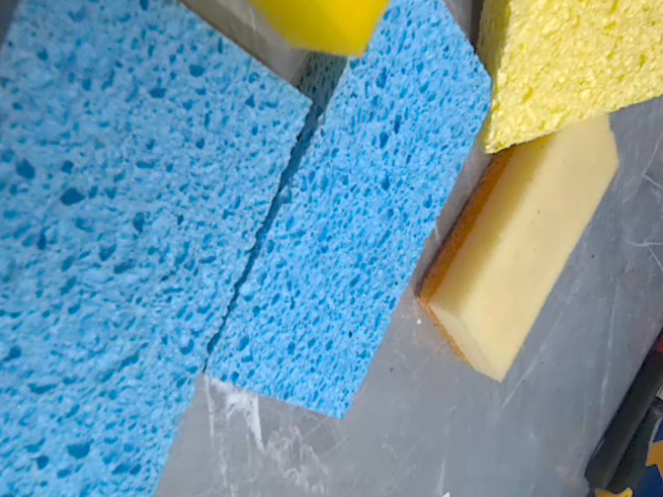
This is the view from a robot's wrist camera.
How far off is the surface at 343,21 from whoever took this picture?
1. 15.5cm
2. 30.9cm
1.
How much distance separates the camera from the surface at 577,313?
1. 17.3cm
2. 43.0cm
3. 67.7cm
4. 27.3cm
2.
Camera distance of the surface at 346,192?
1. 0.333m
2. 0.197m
2.
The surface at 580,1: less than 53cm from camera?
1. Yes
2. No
1.
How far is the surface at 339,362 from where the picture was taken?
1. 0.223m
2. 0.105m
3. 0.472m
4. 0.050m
1.
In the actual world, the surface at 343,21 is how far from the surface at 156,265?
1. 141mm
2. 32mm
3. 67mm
3.
